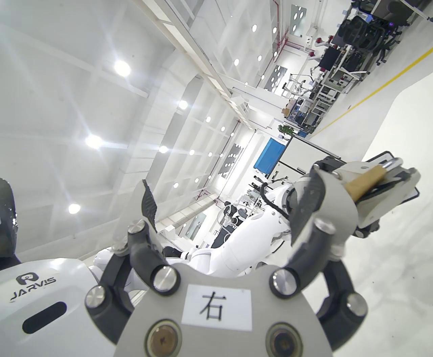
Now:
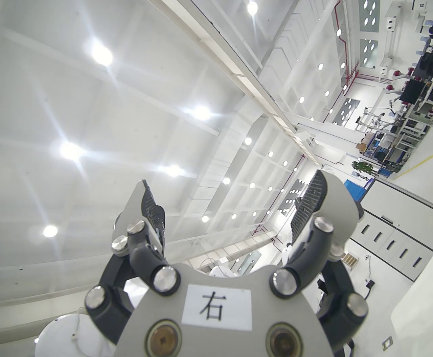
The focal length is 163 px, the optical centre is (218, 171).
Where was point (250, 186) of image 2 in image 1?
[190, 153]
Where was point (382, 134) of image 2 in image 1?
[302, 100]
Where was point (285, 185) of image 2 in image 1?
[224, 150]
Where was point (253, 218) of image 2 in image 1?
[196, 184]
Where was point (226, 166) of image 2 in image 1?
[162, 134]
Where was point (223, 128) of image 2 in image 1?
[152, 88]
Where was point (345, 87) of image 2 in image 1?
[275, 53]
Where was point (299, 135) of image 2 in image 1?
[234, 99]
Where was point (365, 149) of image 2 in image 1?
[289, 114]
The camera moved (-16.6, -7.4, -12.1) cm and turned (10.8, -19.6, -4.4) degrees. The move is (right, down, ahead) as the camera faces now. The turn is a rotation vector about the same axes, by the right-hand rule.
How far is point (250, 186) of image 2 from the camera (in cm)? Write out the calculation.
Match in image 1: (190, 153)
Lens distortion: small
With the camera's turn undone = (190, 153) rotated by (-10.8, 19.6, 4.4) degrees = (247, 184)
Disparity in x = 247 - 250 = -3 px, too small to triangulate
Depth by eye ~ 594.4 cm
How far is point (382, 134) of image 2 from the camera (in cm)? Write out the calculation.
Match in image 1: (302, 100)
Lens distortion: too large to triangulate
Depth by eye ~ 486.4 cm
